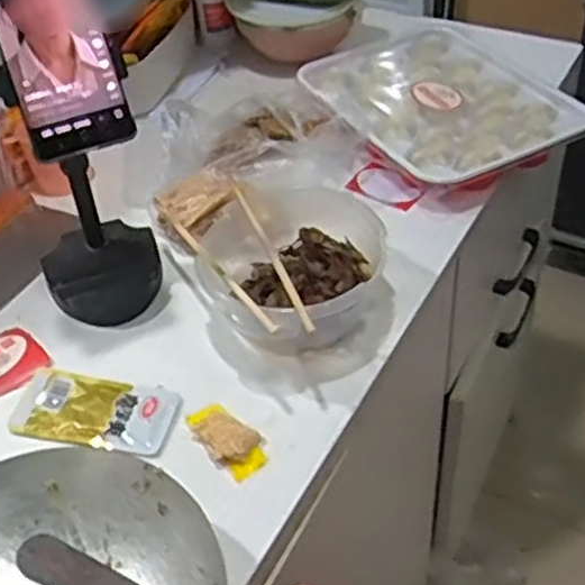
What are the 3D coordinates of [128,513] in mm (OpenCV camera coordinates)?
(-107, 144, 543)

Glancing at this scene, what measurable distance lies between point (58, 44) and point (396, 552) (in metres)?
1.106

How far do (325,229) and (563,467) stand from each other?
4.131 ft

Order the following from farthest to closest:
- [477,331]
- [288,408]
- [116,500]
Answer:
[477,331], [288,408], [116,500]

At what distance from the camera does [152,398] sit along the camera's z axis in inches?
25.07

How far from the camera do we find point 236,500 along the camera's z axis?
1.898 ft

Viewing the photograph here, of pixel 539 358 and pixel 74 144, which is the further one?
pixel 539 358

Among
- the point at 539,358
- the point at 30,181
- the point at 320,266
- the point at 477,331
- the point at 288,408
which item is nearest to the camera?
the point at 288,408

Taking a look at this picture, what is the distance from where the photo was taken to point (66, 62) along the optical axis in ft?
1.855

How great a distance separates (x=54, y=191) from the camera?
0.858 metres

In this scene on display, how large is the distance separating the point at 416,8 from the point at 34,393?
4.804 feet

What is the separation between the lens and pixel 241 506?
0.573 metres

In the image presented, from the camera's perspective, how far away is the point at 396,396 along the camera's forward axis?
1362mm

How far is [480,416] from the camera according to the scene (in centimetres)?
156.6

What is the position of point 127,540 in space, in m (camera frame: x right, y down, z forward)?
(-0.107, 0.160, 0.537)

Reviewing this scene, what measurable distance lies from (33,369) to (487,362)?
3.576 ft

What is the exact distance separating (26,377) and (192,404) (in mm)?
138

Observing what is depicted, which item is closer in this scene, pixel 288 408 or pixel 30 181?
pixel 288 408

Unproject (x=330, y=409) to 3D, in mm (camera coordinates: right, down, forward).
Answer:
(29, 89, 633)

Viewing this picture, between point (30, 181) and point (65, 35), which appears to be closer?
point (65, 35)

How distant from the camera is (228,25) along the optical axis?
3.392 feet

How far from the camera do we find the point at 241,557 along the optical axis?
0.548 metres

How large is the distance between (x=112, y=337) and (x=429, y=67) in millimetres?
509
